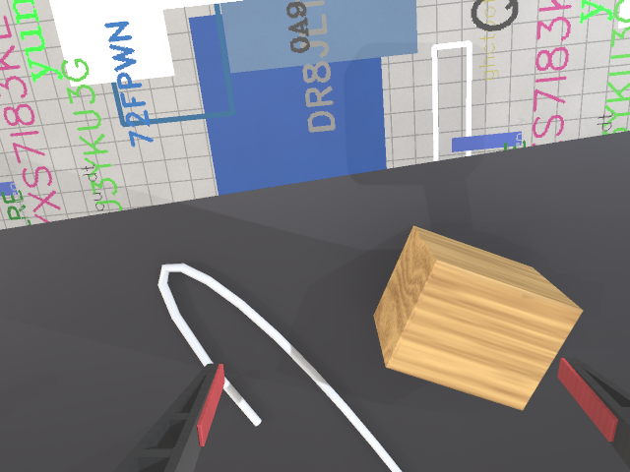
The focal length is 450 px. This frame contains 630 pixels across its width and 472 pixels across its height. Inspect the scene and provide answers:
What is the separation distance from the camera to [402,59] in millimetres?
164

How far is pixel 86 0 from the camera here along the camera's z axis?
0.159 metres

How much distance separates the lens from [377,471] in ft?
0.731

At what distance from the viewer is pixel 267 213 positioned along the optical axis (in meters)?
0.182

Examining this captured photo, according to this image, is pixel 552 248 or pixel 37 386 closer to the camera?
pixel 552 248

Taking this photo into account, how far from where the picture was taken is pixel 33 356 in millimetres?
204

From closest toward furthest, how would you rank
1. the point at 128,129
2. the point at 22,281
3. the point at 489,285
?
the point at 489,285 < the point at 128,129 < the point at 22,281

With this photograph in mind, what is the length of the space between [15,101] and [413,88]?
0.149 m

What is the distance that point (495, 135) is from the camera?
0.564ft

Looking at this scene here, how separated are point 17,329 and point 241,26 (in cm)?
16.2

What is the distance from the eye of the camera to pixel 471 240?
0.185 m

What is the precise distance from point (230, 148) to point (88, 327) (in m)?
0.103

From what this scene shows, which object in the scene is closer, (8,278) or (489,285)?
(489,285)

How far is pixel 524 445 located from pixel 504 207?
12.0cm

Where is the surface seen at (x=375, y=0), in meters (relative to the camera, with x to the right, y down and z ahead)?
(0.021, -0.082, 0.158)

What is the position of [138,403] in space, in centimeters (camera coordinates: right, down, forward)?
(-8.3, 7.8, 21.2)

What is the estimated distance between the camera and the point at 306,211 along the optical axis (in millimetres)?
182

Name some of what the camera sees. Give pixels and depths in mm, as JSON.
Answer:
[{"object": "block", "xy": [471, 320], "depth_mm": 151}]
